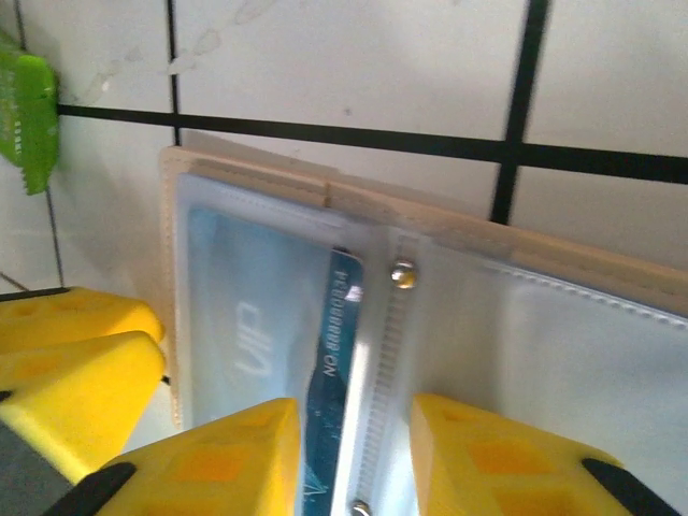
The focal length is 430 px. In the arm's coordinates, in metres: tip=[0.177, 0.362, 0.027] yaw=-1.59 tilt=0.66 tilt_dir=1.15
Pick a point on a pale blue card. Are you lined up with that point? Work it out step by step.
Pale blue card: at (248, 334)
Going straight down, the gripper lands at: (376, 399)
Offset right in the image ≈ -0.043 m
Offset up in the image ≈ 0.007 m
Image right, in the arm's axes = (cos(yaw), sin(yaw)) = (cos(-1.59), sin(-1.59)) = (-0.019, -1.000)
Image up, in the arm's axes = (-sin(yaw), cos(yaw)) = (1.000, -0.019)
Move = offset right × image right + offset up × image up = -0.043 × (-0.019, -1.000) + 0.007 × (1.000, -0.019) = (0.008, 0.043) m
Goal = tip + move = (0.177, 0.362) + (0.008, 0.043) = (0.185, 0.405) m
Distance to move = √(0.008² + 0.043²) = 0.044 m
Lined up (within 0.02 m)? 0.044 ≥ 0.02, so no
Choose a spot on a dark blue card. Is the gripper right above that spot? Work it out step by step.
Dark blue card: at (331, 344)
Going straight down, the gripper lands at: (376, 399)
Offset right in the image ≈ -0.012 m
Offset up in the image ≈ 0.012 m
Image right, in the arm's axes = (cos(yaw), sin(yaw)) = (cos(-1.59), sin(-1.59)) = (-0.019, -1.000)
Image up, in the arm's axes = (-sin(yaw), cos(yaw)) = (1.000, -0.019)
Move = offset right × image right + offset up × image up = -0.012 × (-0.019, -1.000) + 0.012 × (1.000, -0.019) = (0.012, 0.012) m
Goal = tip + move = (0.177, 0.362) + (0.012, 0.012) = (0.189, 0.374) m
Distance to move = √(0.012² + 0.012²) = 0.017 m
Lined up (within 0.02 m)? 0.017 < 0.02, so yes
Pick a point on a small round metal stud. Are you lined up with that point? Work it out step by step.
Small round metal stud: at (403, 274)
Going straight down, the gripper lands at: (376, 399)
Offset right in the image ≈ 0.006 m
Offset up in the image ≈ 0.031 m
Image right, in the arm's axes = (cos(yaw), sin(yaw)) = (cos(-1.59), sin(-1.59)) = (-0.019, -1.000)
Image up, in the arm's axes = (-sin(yaw), cos(yaw)) = (1.000, -0.019)
Move = offset right × image right + offset up × image up = 0.006 × (-0.019, -1.000) + 0.031 × (1.000, -0.019) = (0.031, -0.007) m
Goal = tip + move = (0.177, 0.362) + (0.031, -0.007) = (0.208, 0.355) m
Distance to move = √(0.031² + (-0.007)²) = 0.032 m
Lined up (within 0.02 m)? 0.032 ≥ 0.02, so no
